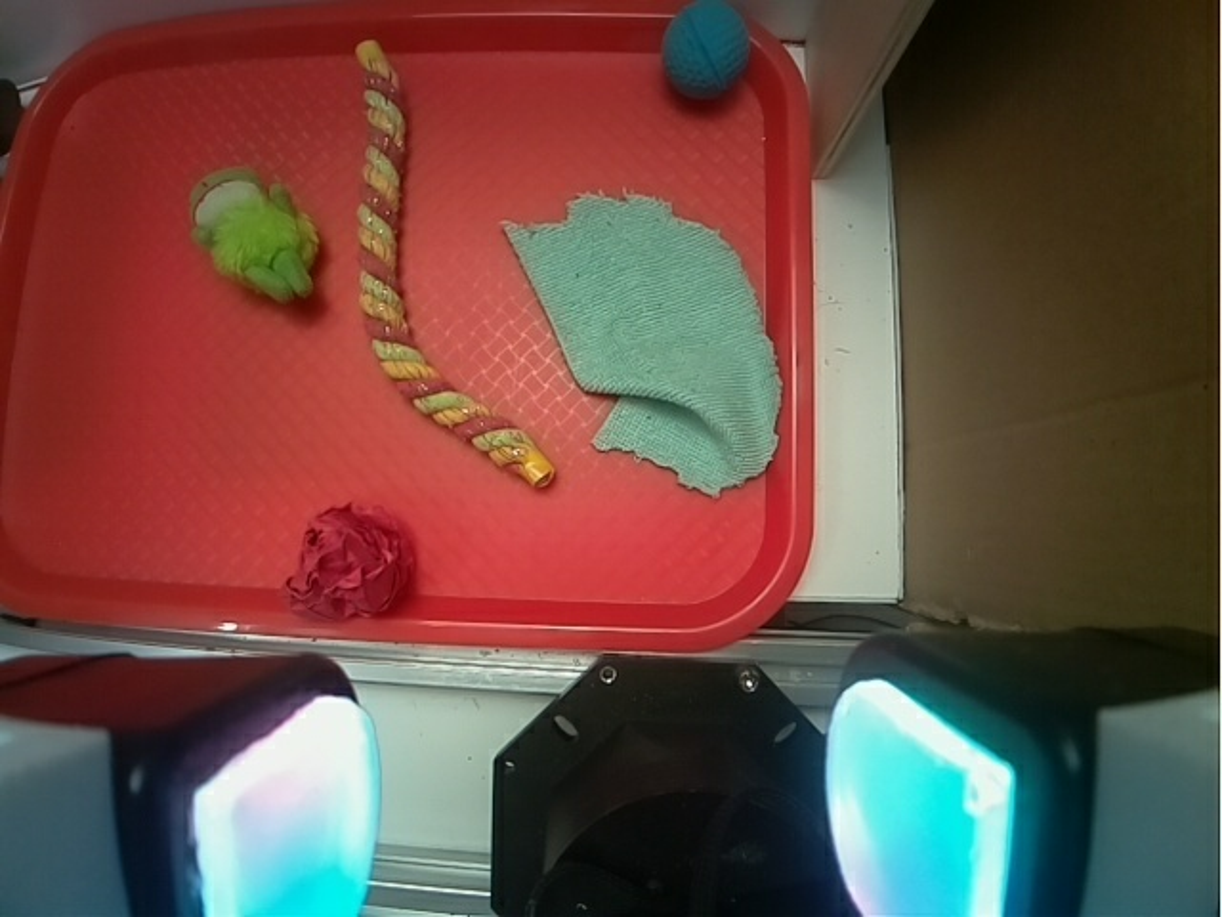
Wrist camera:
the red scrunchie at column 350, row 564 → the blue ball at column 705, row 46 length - 0.27 metres
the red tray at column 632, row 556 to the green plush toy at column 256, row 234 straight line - 0.22 metres
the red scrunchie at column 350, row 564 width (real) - 0.05 metres
